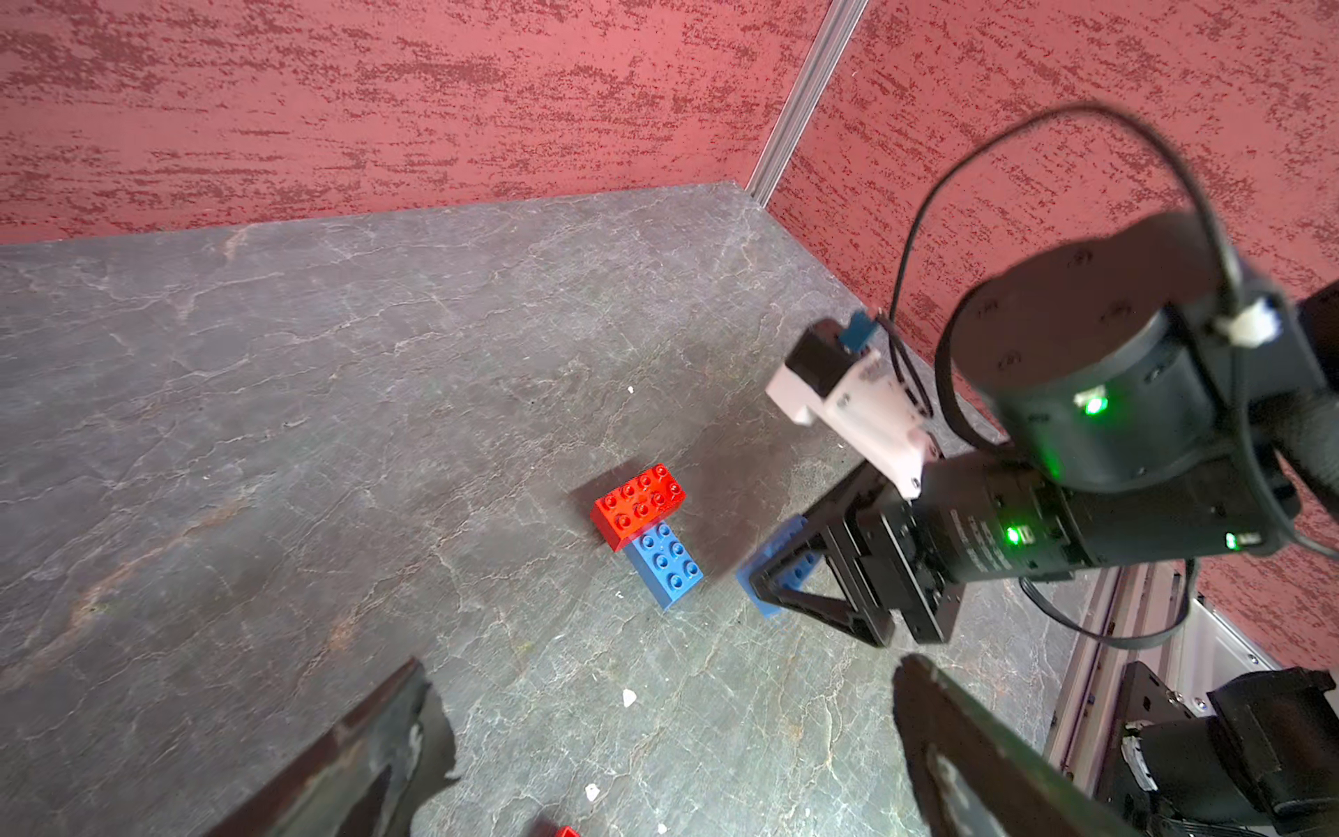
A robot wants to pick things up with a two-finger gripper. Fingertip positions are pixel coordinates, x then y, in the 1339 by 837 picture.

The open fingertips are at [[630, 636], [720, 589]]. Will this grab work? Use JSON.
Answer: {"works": false, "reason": "slips"}

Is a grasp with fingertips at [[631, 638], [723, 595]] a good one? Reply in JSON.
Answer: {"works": false, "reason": "slips"}

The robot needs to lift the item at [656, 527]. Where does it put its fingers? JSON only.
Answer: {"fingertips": [[607, 579], [689, 515]]}

